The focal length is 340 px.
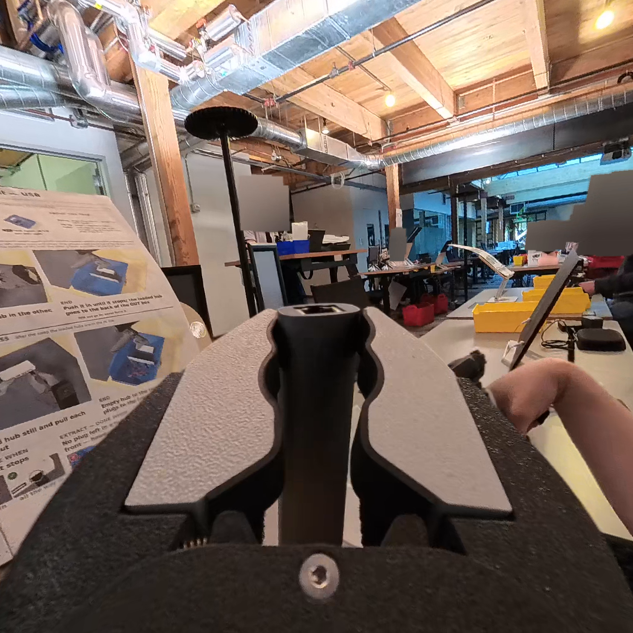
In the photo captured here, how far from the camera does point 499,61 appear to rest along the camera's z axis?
4.82 metres

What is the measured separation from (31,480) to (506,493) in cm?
41.6

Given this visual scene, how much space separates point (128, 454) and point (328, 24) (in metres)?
3.02

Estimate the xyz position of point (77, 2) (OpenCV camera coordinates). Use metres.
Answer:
(-1.815, -2.376, 2.828)

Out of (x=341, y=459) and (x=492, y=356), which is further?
(x=492, y=356)

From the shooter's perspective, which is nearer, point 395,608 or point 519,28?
point 395,608

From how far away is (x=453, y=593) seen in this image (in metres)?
0.04

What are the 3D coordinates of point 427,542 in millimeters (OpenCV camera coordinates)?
(20, 40, 57)

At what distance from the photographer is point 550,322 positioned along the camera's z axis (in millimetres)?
1621

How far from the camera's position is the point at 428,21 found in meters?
3.79

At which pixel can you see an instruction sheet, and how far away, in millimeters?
(25, 347), 357 millimeters

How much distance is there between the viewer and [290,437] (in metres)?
0.12

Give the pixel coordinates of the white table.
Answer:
[605, 378]

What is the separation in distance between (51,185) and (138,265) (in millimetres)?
4827

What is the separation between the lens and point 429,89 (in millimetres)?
4624

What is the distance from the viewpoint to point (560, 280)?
28.64 inches

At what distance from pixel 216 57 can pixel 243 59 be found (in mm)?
199

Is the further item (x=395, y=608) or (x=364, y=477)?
(x=364, y=477)

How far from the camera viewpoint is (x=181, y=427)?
0.250 feet

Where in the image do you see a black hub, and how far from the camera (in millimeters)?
[315, 392], 119 millimeters
